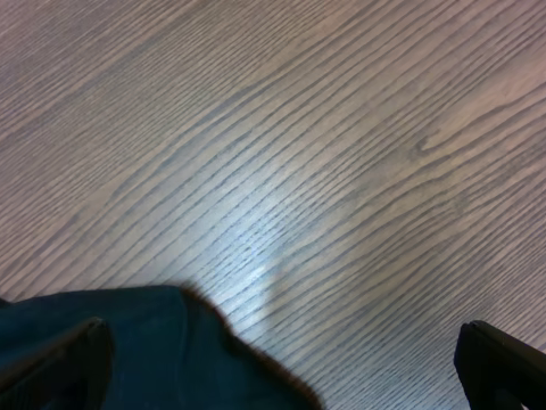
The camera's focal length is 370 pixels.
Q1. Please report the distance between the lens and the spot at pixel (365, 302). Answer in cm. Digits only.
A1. 26.6

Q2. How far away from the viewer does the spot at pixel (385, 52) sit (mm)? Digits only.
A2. 289

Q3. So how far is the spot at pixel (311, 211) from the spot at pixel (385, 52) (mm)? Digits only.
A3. 140

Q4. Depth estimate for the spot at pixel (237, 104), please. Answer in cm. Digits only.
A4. 29.5

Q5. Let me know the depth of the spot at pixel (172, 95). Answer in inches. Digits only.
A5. 11.8

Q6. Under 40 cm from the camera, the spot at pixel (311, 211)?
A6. yes

